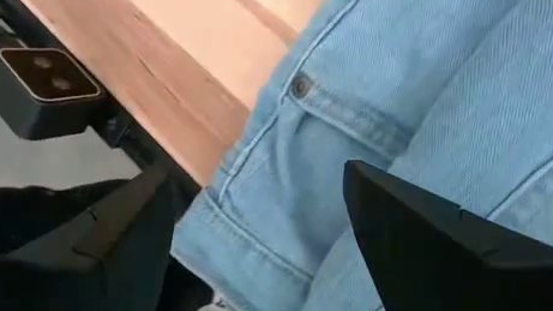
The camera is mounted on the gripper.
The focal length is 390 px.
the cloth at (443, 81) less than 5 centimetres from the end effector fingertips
No.
